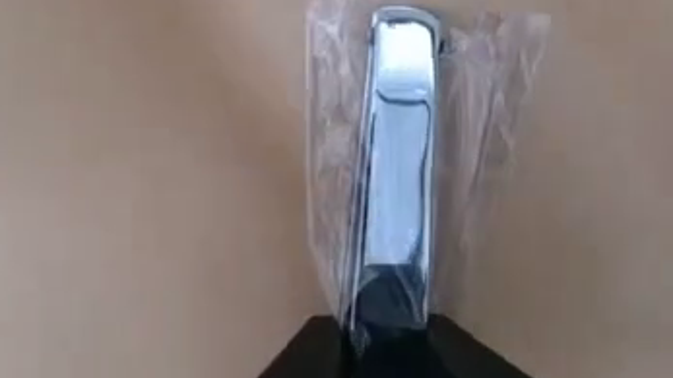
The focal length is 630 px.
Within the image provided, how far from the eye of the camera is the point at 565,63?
102 millimetres

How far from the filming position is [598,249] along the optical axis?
103mm

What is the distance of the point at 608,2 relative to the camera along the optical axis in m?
0.101

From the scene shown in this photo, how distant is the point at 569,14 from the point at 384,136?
0.034 m

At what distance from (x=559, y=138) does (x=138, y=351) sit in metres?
0.085

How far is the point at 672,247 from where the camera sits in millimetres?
101

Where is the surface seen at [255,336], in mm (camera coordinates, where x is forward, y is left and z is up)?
(113, 15, -27)

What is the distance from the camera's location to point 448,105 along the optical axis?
0.106m

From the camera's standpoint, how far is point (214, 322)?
0.115 m

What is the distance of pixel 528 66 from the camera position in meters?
0.103

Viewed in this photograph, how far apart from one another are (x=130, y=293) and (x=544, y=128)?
0.080 metres

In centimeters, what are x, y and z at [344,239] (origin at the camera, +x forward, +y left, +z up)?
(10.9, -0.1, -0.9)

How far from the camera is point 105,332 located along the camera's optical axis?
11.9 cm

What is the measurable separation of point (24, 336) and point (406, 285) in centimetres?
7.7

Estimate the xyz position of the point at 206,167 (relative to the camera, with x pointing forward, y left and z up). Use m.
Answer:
(0.114, 0.023, 0.004)

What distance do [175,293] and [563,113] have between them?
75 millimetres

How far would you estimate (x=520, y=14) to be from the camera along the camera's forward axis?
0.339 feet
